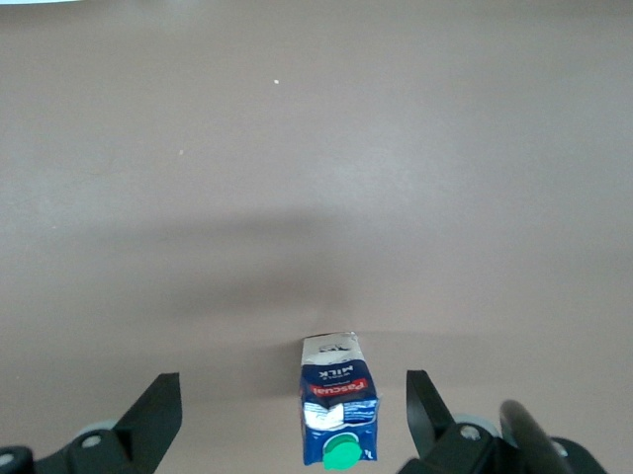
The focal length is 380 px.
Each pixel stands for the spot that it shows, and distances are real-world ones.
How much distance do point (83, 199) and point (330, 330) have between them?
0.381 meters

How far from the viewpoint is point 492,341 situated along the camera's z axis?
535mm

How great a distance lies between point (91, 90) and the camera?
499mm

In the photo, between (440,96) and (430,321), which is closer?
(440,96)

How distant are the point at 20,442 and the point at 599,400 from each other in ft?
2.749

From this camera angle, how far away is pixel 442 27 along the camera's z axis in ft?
1.606

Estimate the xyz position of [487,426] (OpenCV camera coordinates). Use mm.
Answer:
(47, 53, 106)

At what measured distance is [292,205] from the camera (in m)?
0.515

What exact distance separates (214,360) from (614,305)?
0.566 metres

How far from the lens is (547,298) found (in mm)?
528

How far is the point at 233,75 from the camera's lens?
497 millimetres

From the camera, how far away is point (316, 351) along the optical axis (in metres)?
0.468

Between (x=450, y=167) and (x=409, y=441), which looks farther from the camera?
(x=409, y=441)

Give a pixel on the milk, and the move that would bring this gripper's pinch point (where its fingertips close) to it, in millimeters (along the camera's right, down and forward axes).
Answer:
[338, 415], offset (28, 95, 170)

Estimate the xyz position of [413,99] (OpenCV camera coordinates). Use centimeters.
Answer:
(12.4, -18.3, 50.0)

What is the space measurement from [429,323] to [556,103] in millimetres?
338

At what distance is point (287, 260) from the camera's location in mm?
523
